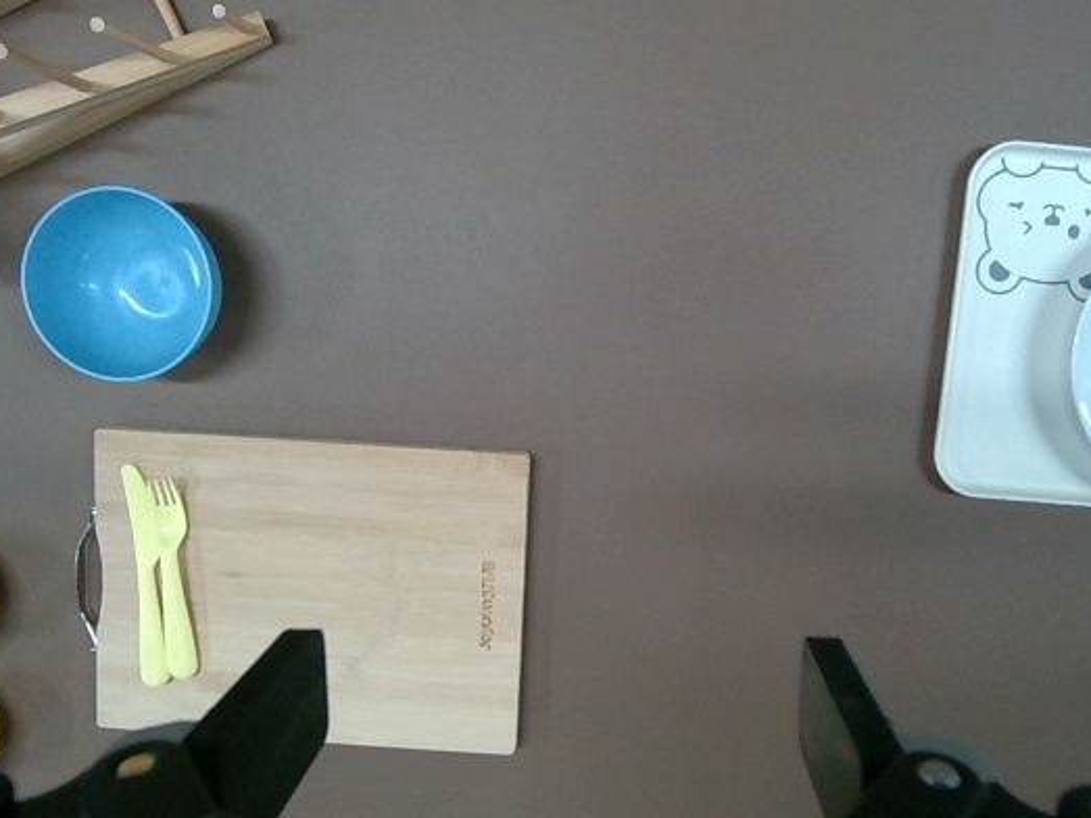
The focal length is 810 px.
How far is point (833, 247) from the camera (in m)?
0.60
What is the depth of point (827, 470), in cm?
61.8
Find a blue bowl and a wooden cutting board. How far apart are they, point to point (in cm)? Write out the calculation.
Blue bowl: at (119, 274), depth: about 58.7 cm
Wooden cutting board: at (389, 549), depth: about 61.3 cm
Offset in the image plane: about 28.1 cm
Depth offset = 61.3 - 58.7 = 2.6 cm
Total distance = sqrt(offset in the image plane^2 + depth offset^2) = sqrt(28.1^2 + 2.6^2) = 28.2 cm
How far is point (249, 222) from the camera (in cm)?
60.2
